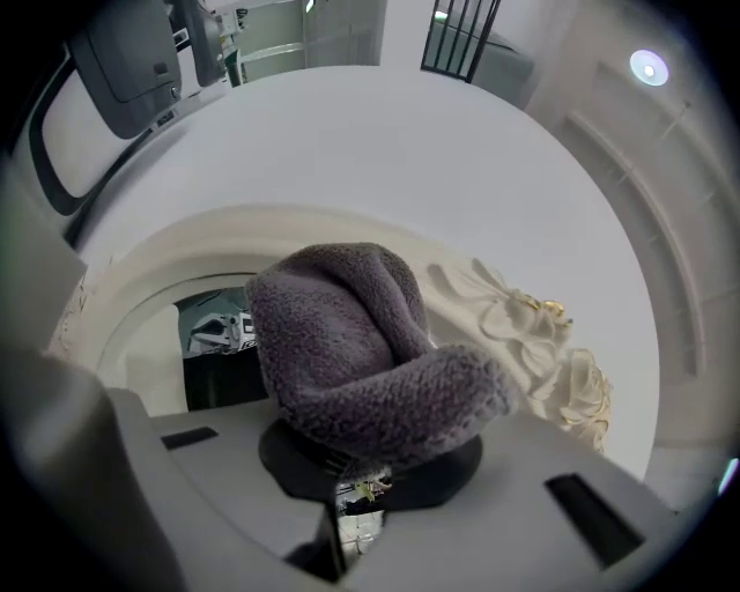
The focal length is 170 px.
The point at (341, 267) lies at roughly 0.097 metres from the camera.
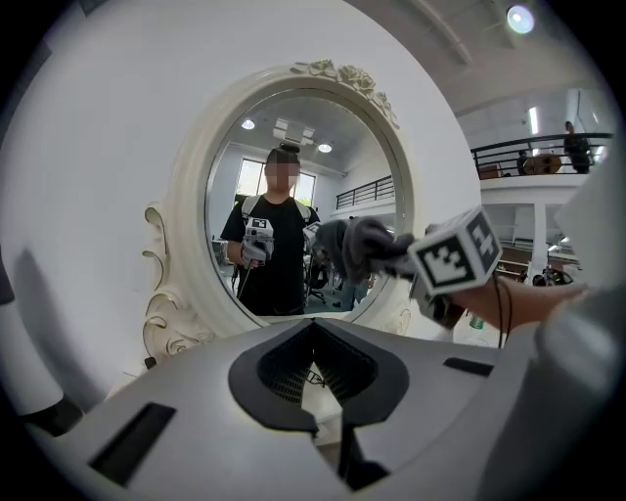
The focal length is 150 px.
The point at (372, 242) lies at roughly 0.229 metres from the camera.
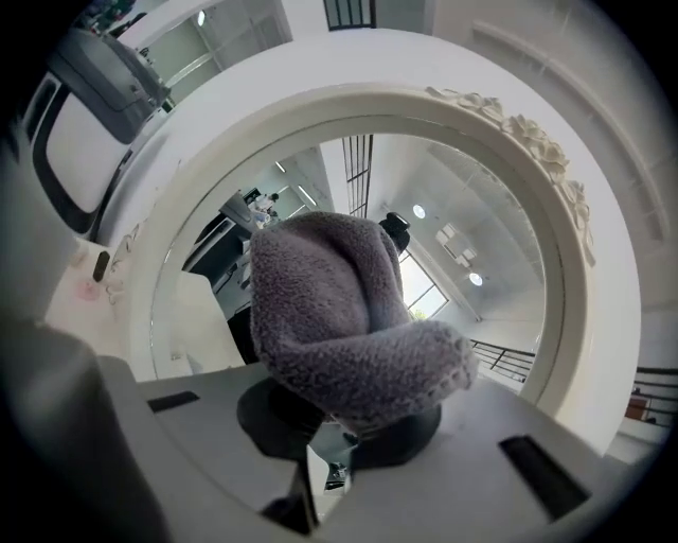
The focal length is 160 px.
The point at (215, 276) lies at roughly 0.882 metres from the camera.
